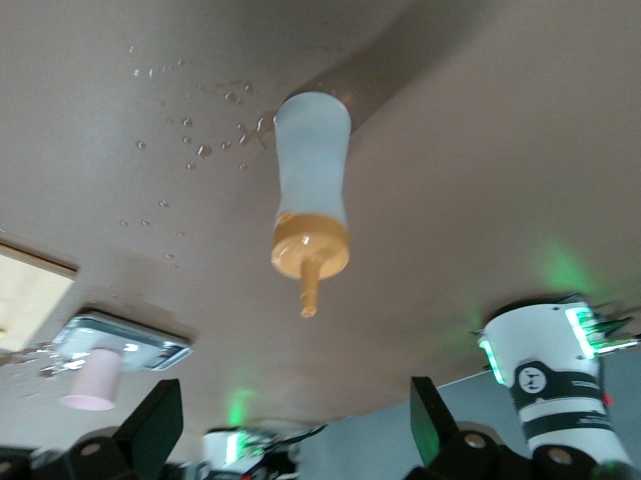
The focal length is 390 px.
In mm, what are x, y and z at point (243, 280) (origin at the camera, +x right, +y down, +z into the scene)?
(-117, 58, 574)

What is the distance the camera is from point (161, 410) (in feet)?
0.427

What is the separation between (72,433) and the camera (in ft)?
4.209

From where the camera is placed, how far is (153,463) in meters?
0.125

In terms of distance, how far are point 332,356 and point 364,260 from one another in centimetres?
33.6

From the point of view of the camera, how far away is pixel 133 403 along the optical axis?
1047mm

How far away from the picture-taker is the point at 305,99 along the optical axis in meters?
0.335

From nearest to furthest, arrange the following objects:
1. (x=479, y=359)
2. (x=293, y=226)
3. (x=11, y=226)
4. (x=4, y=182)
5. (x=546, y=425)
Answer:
1. (x=293, y=226)
2. (x=4, y=182)
3. (x=11, y=226)
4. (x=546, y=425)
5. (x=479, y=359)

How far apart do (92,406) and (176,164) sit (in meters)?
0.472

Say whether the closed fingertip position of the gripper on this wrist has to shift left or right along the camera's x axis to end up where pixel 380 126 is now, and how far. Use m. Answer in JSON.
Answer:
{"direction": "right", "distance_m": 0.065}

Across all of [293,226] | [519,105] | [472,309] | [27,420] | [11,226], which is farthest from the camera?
[27,420]

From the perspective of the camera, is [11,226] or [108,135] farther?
[11,226]

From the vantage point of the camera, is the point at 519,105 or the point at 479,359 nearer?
the point at 519,105

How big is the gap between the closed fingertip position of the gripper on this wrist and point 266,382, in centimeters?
81.4

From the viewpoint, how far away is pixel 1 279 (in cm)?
53.6

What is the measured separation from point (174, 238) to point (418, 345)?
0.504 m

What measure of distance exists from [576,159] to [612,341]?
1.319ft

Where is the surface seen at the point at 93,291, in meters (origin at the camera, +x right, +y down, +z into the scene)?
(-0.354, 0.077, 0.595)

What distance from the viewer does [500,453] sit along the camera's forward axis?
0.100 meters

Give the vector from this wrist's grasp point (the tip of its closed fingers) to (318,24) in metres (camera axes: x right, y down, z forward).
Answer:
(0.008, -0.228, 0.134)

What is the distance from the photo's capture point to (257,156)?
395 millimetres

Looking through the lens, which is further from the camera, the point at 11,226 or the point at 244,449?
the point at 244,449

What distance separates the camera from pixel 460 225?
0.481 metres

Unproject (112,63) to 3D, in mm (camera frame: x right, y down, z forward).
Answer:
(-175, -148, 319)

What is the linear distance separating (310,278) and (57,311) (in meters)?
0.580

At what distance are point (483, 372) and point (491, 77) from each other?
739mm

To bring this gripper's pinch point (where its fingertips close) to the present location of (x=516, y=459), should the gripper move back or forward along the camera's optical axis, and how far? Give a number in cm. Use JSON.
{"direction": "back", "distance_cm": 6.0}
